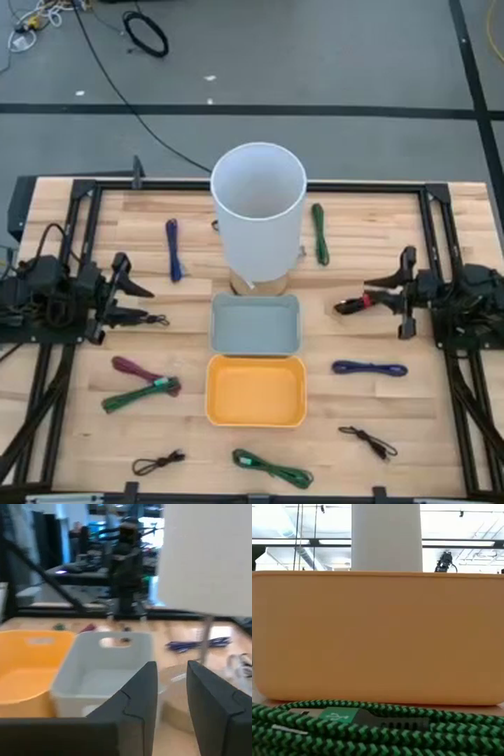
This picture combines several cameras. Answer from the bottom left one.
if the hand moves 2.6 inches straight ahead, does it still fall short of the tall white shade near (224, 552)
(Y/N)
Y
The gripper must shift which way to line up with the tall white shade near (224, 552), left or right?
right
